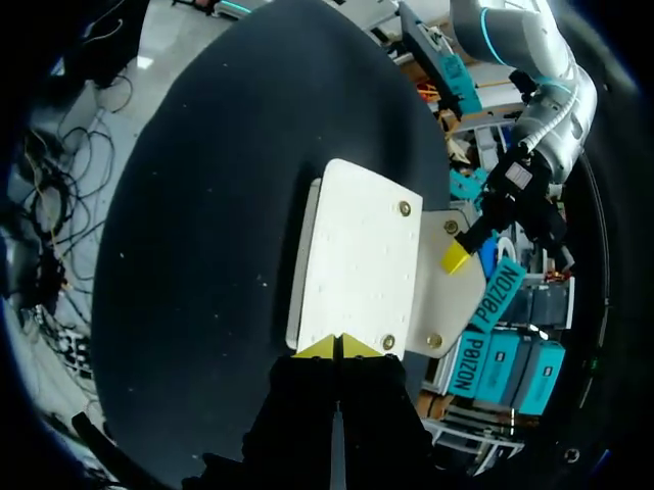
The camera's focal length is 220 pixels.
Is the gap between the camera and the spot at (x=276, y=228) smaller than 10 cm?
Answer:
No
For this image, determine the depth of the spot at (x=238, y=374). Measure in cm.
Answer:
~18.0 cm
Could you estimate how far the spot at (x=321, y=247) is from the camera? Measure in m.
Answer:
~0.184 m
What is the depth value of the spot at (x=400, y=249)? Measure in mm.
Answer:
~221 mm
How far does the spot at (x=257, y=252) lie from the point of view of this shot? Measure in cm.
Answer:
~20.1 cm
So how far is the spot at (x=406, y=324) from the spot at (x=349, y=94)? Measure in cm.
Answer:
~35.6 cm
